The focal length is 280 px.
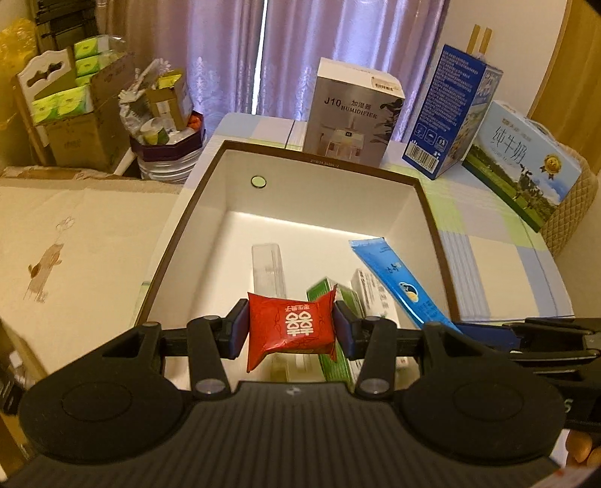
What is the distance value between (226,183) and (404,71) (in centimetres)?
128.2

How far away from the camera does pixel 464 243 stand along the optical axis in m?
0.43

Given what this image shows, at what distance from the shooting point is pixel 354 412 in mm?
51

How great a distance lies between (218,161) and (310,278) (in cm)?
17.7

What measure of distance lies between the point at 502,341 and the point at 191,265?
0.28m

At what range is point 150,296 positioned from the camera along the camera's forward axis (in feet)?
0.59

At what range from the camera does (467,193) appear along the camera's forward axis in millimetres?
534

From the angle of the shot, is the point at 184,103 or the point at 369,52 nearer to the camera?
the point at 184,103

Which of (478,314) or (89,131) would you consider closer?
(478,314)

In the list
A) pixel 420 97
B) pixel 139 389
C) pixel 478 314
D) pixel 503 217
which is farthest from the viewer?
pixel 420 97

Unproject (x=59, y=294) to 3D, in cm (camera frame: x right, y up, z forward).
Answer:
(-59.3, -14.5, 51.4)

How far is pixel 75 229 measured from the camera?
2.130 ft

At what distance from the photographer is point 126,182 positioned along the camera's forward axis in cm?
79.8

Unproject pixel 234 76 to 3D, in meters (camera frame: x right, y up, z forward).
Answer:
(-0.308, 0.854, 1.279)

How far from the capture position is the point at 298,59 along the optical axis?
1195 mm

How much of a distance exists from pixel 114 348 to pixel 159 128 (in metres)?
0.96

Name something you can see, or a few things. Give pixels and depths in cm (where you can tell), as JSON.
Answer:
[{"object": "small round metal disc", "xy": [258, 181], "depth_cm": 35.1}, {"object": "white printed carton", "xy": [373, 291], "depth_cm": 31.1}, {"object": "white humidifier box", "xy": [353, 116], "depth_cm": 38.2}, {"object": "tall blue milk carton box", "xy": [449, 112], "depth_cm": 43.4}, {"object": "clear plastic case", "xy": [268, 268]}]

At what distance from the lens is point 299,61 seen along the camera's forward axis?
120.1 centimetres
